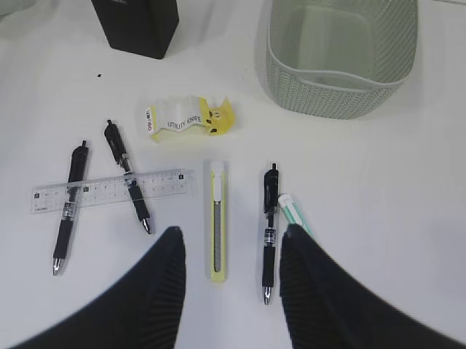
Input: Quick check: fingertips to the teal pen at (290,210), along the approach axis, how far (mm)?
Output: 216
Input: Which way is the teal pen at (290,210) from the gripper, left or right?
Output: right
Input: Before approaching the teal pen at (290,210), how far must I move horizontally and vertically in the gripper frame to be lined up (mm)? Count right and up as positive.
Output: (65, -128)
